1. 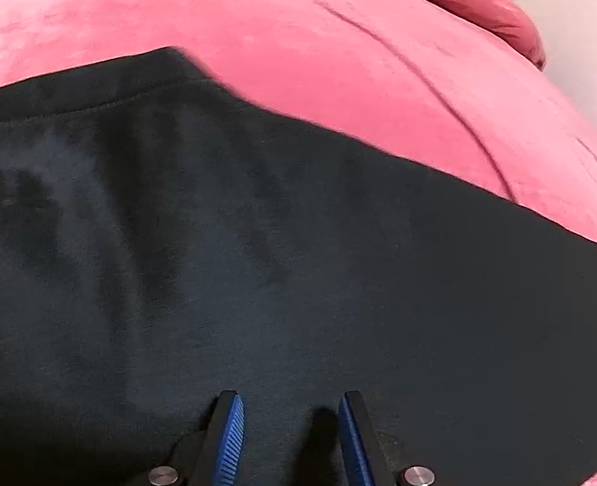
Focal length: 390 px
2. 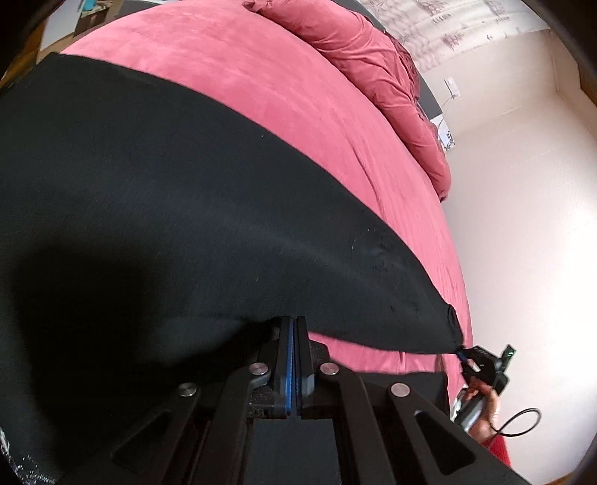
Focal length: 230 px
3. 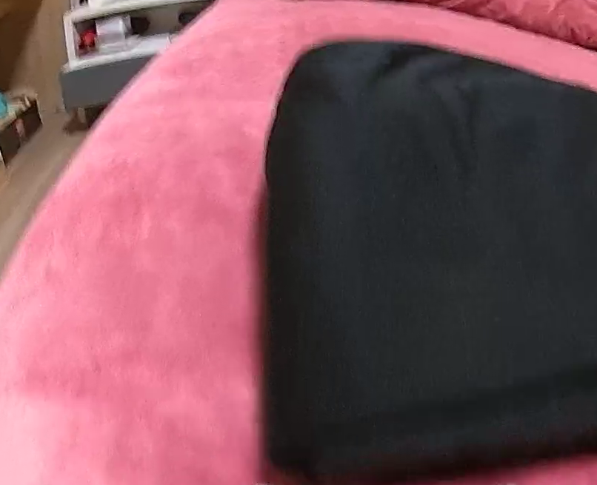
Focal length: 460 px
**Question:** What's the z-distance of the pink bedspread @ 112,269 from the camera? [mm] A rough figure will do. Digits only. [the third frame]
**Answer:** 237

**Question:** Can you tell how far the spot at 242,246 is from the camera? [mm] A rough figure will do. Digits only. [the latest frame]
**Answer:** 246

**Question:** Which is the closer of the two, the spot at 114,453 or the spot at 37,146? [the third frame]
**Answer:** spot at 114,453

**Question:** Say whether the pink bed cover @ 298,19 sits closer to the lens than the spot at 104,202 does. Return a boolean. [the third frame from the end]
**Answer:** False

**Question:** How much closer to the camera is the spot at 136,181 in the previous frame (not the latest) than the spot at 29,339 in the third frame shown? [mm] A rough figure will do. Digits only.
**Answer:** 112

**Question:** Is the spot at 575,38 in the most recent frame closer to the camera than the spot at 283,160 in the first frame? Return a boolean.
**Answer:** False

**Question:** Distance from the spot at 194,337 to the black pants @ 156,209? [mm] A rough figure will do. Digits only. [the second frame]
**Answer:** 67

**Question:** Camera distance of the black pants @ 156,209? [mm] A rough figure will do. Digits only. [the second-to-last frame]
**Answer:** 94

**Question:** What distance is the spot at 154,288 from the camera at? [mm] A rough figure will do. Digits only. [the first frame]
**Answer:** 118

